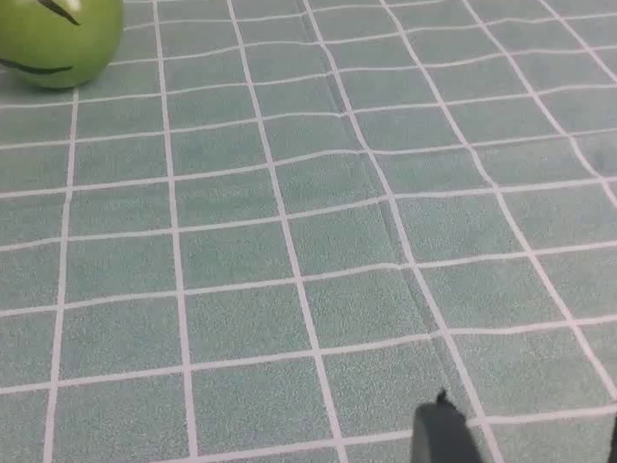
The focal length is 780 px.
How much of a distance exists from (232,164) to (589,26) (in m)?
0.21

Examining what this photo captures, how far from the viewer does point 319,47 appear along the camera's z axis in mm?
415

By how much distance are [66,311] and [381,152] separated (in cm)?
15.1

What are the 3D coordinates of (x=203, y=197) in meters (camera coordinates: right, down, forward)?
(-0.043, -0.014, 0.318)

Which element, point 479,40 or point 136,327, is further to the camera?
point 479,40

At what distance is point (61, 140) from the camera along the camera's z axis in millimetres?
352

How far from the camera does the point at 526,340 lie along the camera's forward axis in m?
0.26

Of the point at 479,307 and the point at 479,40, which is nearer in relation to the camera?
the point at 479,307

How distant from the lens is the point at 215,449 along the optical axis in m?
0.23

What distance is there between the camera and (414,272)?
11.23 inches

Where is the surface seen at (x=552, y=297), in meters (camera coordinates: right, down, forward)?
(0.082, 0.022, 0.275)

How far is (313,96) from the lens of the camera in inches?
14.87

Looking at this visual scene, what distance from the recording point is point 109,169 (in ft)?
1.10

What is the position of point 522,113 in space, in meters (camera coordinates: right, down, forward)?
(0.094, -0.052, 0.362)

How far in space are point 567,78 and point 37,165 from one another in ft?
0.81

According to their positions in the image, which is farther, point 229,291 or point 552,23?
point 552,23

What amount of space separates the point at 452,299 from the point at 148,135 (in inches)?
6.32

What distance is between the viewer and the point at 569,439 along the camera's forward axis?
0.23 metres

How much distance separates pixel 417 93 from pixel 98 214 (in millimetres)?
161

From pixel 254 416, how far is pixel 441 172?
0.467ft

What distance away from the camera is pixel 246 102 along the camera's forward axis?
375 millimetres
